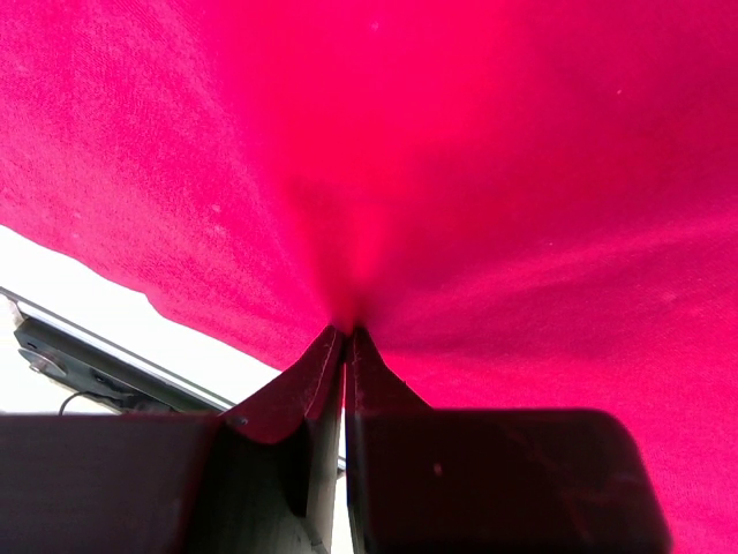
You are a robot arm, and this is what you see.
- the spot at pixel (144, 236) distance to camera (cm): 15
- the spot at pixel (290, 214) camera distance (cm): 12
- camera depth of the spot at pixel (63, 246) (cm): 17
